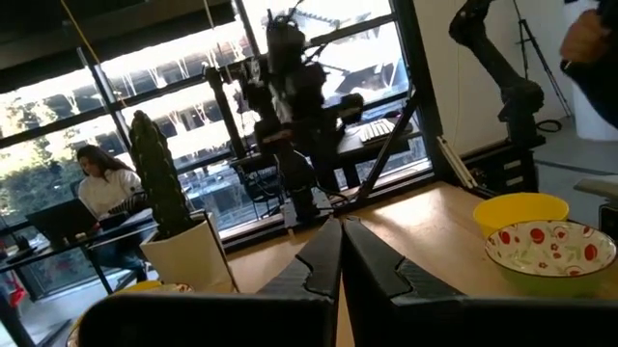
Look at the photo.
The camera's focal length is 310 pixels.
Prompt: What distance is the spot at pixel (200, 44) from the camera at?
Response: 3118 millimeters

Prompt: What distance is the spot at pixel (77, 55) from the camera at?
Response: 2966 millimeters

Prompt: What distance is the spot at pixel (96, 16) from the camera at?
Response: 2793 millimeters

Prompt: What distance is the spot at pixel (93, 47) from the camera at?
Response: 2919 millimeters

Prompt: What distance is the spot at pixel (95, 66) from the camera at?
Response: 2988 millimeters

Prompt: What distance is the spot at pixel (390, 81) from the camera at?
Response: 3405 millimeters

